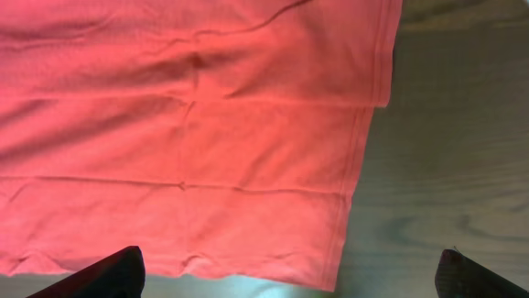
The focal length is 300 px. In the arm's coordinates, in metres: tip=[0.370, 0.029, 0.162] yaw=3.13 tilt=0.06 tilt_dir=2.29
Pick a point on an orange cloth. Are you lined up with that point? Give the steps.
Orange cloth: at (188, 104)
Going straight down, the gripper lands at: (282, 109)
Offset right in the picture ≈ -0.079 m
Offset up in the picture ≈ 0.004 m
Picture right, in the arm's axes = (cos(yaw), sin(yaw)) = (cos(3.13), sin(3.13)) = (-1.000, 0.012)
Picture up, in the arm's axes = (-sin(yaw), cos(yaw)) = (-0.012, -1.000)
Move = offset right × picture right + offset up × picture up = -0.079 × (-1.000, 0.012) + 0.004 × (-0.012, -1.000) = (0.079, -0.005) m
Target = tip + move = (0.370, 0.029) + (0.079, -0.005) = (0.449, 0.024) m
Distance to move = √(0.079² + (-0.005)²) = 0.079 m
Lined up (within 0.02 m)? 0.079 ≥ 0.02, so no
